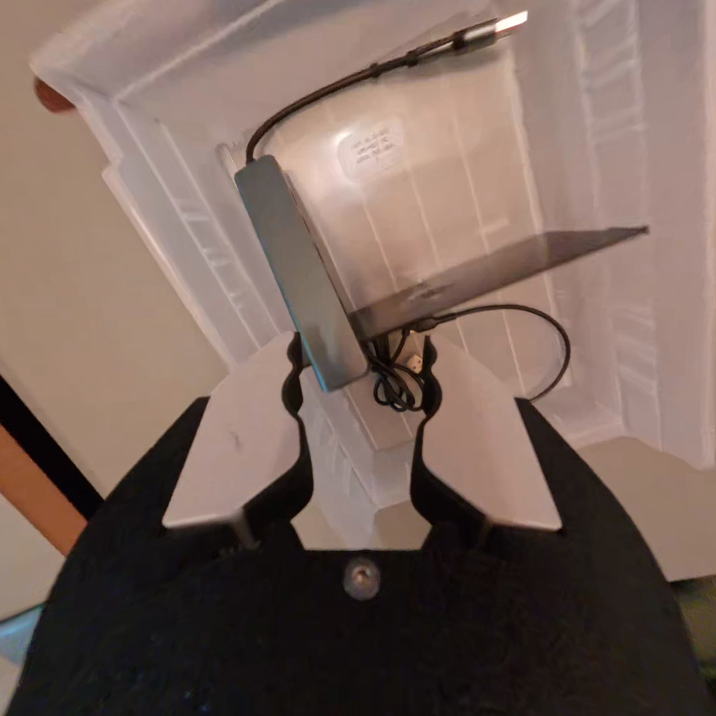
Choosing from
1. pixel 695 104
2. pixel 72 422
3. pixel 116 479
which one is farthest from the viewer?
pixel 116 479

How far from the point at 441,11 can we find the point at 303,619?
0.882ft

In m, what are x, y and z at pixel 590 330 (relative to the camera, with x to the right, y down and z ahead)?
(0.162, -0.019, 0.217)

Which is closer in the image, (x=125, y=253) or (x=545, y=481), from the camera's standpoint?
(x=545, y=481)

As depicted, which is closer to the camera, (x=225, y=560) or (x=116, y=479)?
(x=225, y=560)

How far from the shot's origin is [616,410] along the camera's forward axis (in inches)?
8.67

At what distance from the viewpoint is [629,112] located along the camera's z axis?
13.3cm

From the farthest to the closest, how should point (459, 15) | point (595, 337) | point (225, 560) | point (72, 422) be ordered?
point (72, 422), point (595, 337), point (459, 15), point (225, 560)

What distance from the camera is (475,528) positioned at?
63mm

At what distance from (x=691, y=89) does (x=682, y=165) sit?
2.5 cm

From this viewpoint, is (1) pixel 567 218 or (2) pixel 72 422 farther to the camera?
(2) pixel 72 422

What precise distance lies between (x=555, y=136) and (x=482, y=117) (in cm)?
4.5

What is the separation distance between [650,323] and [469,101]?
16.5 centimetres

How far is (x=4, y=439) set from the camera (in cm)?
27.1

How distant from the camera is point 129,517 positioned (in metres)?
0.061

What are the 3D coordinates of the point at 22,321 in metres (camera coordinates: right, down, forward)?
(-0.259, -0.027, 0.250)

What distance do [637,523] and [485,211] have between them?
36.5cm

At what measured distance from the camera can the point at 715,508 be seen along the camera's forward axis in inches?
12.45

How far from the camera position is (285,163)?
20.6 centimetres

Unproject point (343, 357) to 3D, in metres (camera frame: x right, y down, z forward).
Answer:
(-0.007, 0.000, 0.160)

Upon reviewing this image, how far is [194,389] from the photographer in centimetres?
27.3

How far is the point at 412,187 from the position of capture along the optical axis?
20.9 centimetres

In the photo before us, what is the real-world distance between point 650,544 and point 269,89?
54.4 cm
